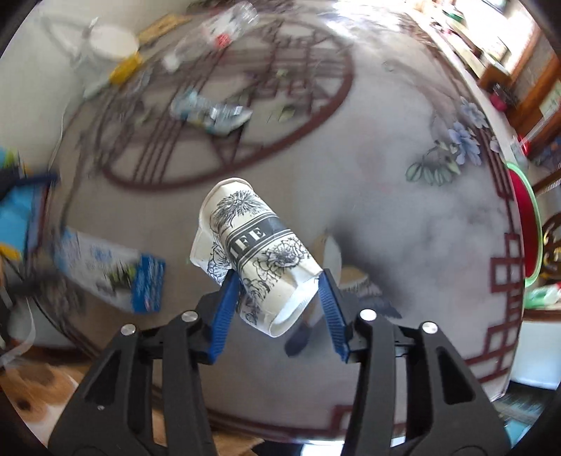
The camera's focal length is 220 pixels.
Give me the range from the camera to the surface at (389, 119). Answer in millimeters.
The surface at (389, 119) has a depth from the camera of 189 millimeters.
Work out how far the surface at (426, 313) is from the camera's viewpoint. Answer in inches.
Along the camera's viewing axis, the surface at (426, 313) is 5.2 inches out.
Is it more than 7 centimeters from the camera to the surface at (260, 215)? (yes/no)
yes
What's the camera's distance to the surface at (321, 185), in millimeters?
The surface at (321, 185) has a depth from the camera of 174 millimeters.
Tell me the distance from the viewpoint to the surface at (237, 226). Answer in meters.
The surface at (237, 226) has a depth from the camera of 0.115 meters.
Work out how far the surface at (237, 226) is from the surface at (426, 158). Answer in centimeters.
distance from the surface at (237, 226) to the surface at (426, 158) is roughly 19.0 centimeters
